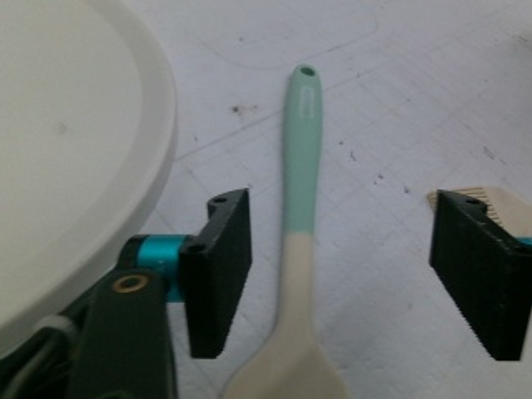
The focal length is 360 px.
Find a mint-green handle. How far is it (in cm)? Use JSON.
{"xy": [301, 118], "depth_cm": 17.3}
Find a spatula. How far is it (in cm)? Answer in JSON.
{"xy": [288, 371], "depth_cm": 11.1}
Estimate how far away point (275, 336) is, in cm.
11.5
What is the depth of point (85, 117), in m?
0.128
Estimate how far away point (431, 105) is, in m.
0.222
